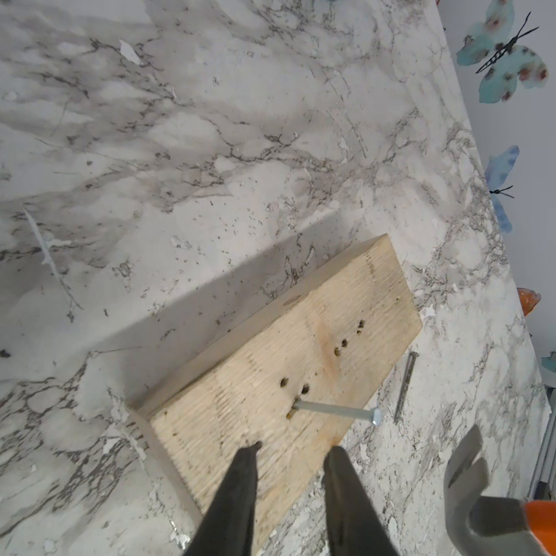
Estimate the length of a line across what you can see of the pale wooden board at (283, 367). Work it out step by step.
True span ≈ 19.7 cm
Edges: (183, 498), (385, 235)
Apparent span = √((385 - 183)² + (498 - 235)²) = 332 px
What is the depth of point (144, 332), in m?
0.161
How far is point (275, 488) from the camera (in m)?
0.153
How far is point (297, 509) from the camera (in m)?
0.205
